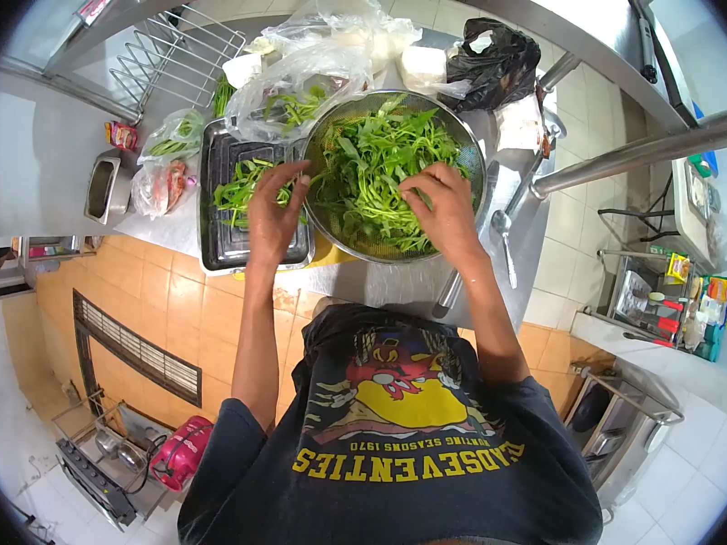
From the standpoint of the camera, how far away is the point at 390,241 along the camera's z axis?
48.5 cm

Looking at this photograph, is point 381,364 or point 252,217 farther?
point 381,364

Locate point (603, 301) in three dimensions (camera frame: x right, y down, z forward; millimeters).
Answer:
(1550, 188, 1298)

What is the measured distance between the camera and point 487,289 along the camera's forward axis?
333 mm

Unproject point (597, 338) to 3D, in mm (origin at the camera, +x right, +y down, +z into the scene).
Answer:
(1303, 369, 1118)

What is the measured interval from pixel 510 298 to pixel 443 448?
1.386ft

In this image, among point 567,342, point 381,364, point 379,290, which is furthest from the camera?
point 567,342

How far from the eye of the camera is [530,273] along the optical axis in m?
0.522

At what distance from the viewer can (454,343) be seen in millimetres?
459

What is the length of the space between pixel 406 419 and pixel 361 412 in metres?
0.047

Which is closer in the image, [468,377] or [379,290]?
[468,377]

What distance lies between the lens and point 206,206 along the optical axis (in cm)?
51.2

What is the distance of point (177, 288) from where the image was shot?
1.454m

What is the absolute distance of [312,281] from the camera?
5.188 feet

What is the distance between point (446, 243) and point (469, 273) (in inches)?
1.86

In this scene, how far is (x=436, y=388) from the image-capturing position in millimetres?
321

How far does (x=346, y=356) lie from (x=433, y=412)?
0.174 metres

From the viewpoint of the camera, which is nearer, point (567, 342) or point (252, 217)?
point (252, 217)

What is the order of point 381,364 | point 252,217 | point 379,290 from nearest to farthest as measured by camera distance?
1. point 252,217
2. point 381,364
3. point 379,290

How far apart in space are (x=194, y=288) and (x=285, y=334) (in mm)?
629

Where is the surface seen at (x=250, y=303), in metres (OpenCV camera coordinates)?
(-0.147, 0.040, 0.343)

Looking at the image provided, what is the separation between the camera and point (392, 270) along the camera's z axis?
54.7cm

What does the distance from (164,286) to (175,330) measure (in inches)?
11.64
